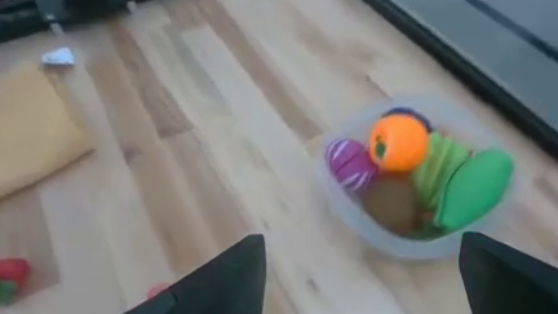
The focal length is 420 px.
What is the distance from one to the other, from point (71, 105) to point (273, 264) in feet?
1.088

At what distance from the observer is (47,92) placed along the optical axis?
0.525 meters

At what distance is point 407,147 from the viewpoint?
365 millimetres

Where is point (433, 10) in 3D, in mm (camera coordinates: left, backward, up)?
(-814, -2169, 768)

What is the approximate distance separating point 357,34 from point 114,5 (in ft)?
1.166

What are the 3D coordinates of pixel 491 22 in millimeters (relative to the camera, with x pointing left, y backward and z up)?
(-1084, -2065, 687)

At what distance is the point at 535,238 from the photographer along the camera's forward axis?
374 millimetres

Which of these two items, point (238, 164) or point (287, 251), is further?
point (238, 164)

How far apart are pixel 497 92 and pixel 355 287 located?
0.303 meters

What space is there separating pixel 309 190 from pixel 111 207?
0.198 meters

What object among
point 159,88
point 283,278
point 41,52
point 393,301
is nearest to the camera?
point 393,301

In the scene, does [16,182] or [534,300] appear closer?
[534,300]

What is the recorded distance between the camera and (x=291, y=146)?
472 mm

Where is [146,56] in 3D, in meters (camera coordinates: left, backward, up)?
(0.176, -0.595, 0.135)

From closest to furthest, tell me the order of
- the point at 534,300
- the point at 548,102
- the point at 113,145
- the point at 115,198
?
the point at 534,300 < the point at 115,198 < the point at 113,145 < the point at 548,102

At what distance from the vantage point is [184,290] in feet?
0.246

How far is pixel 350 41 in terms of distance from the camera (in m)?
0.588

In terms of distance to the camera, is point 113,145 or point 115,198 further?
point 113,145

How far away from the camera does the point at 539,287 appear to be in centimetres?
6.7

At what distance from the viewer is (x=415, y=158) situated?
371 mm

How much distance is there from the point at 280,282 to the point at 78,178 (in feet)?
0.811

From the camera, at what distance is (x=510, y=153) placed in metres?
0.443

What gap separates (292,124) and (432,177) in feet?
0.590
